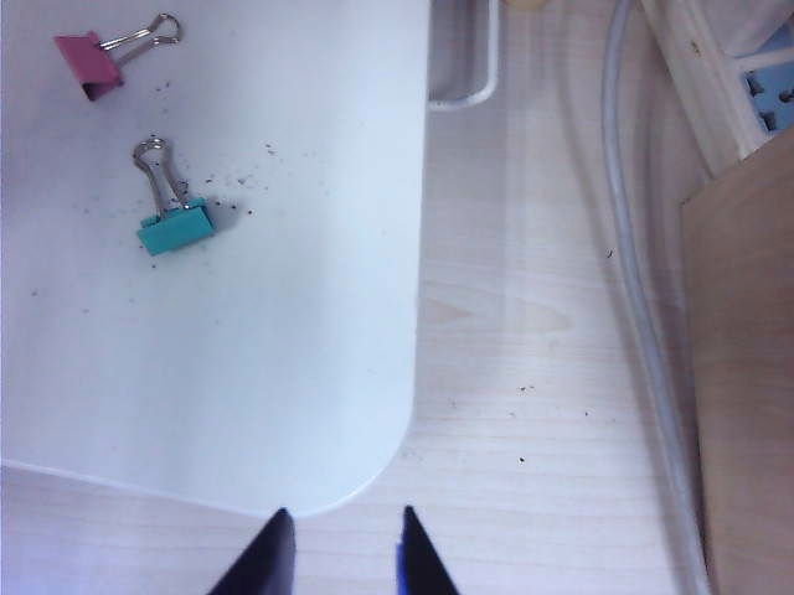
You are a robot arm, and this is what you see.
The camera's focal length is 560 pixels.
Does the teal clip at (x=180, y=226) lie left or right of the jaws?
left
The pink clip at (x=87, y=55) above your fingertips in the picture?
yes
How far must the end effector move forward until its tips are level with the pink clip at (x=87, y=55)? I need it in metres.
0.186 metres
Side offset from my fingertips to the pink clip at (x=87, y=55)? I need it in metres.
0.125 metres to the left
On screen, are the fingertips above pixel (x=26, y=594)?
yes
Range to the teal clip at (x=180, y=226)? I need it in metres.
0.215 metres
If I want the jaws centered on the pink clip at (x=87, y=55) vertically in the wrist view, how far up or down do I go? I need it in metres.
0.044 metres up
